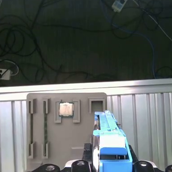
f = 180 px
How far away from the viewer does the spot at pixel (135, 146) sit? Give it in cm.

About 46.9 centimeters.

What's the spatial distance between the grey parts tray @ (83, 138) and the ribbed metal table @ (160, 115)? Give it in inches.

About 8.5 inches.

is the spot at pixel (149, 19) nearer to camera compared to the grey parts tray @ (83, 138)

No.

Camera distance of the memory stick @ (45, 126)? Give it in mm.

About 458 millimeters.

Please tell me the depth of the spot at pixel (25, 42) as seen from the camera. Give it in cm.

About 131.4 centimeters.

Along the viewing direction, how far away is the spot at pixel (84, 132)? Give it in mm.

About 462 millimeters.

